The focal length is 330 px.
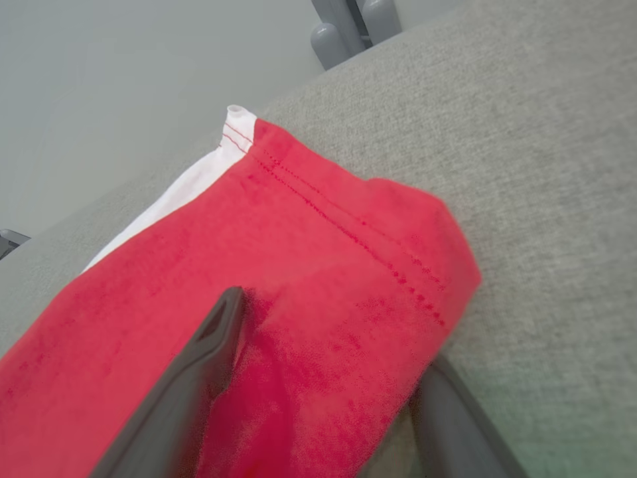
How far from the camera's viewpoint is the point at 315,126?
0.14m

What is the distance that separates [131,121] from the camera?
1.976ft

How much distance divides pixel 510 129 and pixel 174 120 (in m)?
0.62

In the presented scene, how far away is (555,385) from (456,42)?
0.12 meters

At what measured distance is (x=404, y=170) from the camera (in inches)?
4.34

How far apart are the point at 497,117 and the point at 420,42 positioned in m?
0.05

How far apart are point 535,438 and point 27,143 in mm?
881

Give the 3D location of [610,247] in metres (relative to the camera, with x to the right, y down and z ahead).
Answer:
(0.063, 0.002, 0.072)

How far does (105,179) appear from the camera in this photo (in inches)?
29.08

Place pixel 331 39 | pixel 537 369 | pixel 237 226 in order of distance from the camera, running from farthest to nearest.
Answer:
pixel 331 39 → pixel 237 226 → pixel 537 369

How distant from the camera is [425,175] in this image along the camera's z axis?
4.16 inches

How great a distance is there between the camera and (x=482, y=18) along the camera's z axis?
0.13 m

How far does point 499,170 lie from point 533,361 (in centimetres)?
5.2

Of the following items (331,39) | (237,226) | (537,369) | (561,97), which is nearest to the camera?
(537,369)

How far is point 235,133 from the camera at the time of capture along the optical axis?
0.573 ft

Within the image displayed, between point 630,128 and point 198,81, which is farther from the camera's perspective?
point 198,81

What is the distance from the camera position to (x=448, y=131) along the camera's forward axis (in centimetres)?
10.9

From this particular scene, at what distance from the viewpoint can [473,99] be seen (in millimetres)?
110

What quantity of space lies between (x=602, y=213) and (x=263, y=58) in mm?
522

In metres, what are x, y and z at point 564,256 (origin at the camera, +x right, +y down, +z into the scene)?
(0.056, 0.004, 0.076)

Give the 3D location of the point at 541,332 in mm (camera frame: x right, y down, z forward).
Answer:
(49, 21, 72)

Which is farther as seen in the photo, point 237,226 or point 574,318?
point 237,226

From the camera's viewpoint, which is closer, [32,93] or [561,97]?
[561,97]
